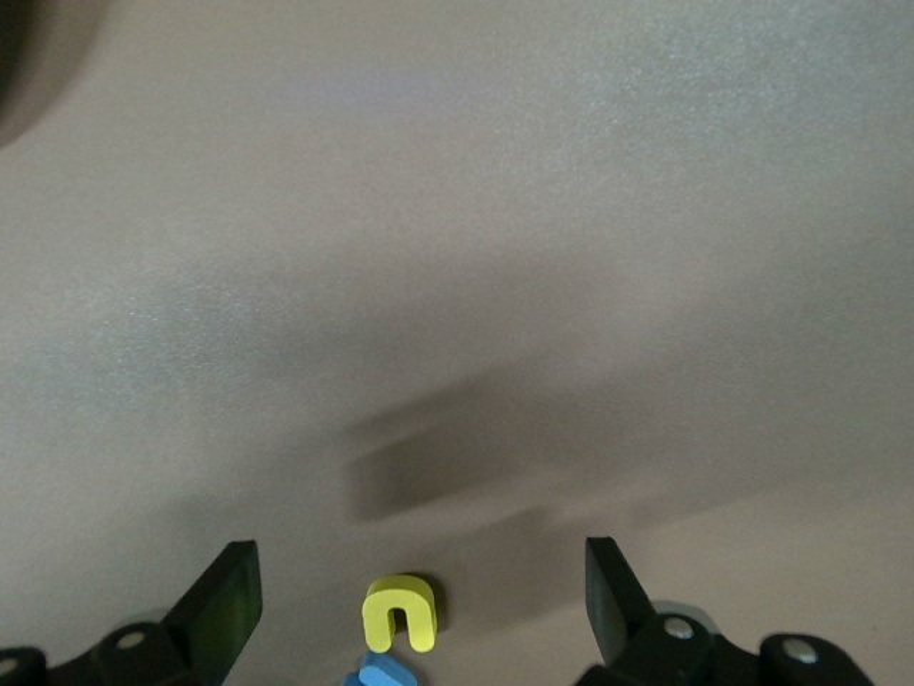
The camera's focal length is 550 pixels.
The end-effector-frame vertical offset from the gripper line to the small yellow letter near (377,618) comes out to three centimetres down.
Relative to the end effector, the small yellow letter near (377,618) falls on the left.
